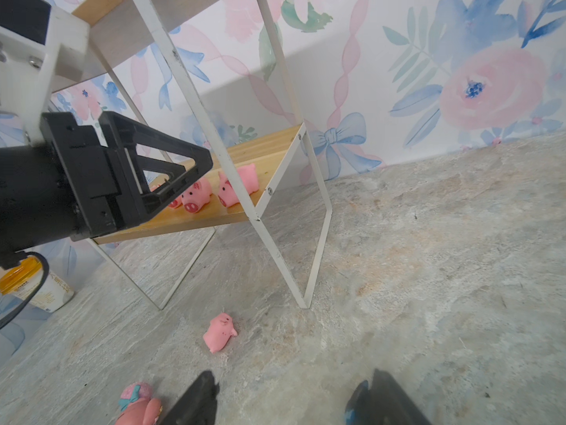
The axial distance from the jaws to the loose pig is 20 cm.
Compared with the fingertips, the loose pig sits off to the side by 11 cm left.
